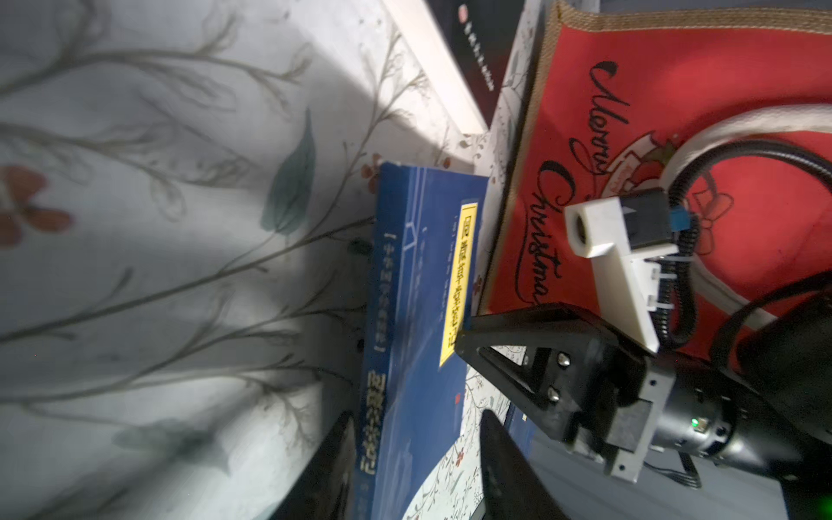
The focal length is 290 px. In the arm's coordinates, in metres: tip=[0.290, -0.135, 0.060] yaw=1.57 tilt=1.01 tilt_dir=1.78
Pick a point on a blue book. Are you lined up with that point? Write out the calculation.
Blue book: at (429, 210)
Going straight down, the gripper lands at: (376, 403)
Offset right in the image ≈ 0.033 m
Offset up in the image ≈ 0.061 m
Image right, in the arm's axes = (cos(yaw), sin(yaw)) = (cos(1.57), sin(1.57)) = (0.001, 1.000)
Image up, in the arm's axes = (-sin(yaw), cos(yaw)) = (-1.000, 0.001)
Move = offset right × image right + offset up × image up = 0.033 × (0.001, 1.000) + 0.061 × (-1.000, 0.001) = (-0.061, 0.033) m
New position = tip + move = (0.290, -0.135) + (-0.061, 0.033) = (0.229, -0.102) m
Distance to move = √((-0.061)² + 0.033²) = 0.069 m
Lined up (within 0.02 m)? 0.069 ≥ 0.02, so no
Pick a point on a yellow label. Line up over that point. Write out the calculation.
Yellow label: at (463, 250)
Going straight down, the gripper lands at: (376, 403)
Offset right in the image ≈ 0.081 m
Offset up in the image ≈ 0.034 m
Image right, in the arm's axes = (cos(yaw), sin(yaw)) = (cos(1.57), sin(1.57)) = (0.001, 1.000)
Image up, in the arm's axes = (-sin(yaw), cos(yaw)) = (-1.000, 0.001)
Move = offset right × image right + offset up × image up = 0.081 × (0.001, 1.000) + 0.034 × (-1.000, 0.001) = (-0.034, 0.081) m
New position = tip + move = (0.290, -0.135) + (-0.034, 0.081) = (0.256, -0.054) m
Distance to move = √((-0.034)² + 0.081²) = 0.088 m
Lined up already (within 0.02 m)? 0.088 ≥ 0.02, so no
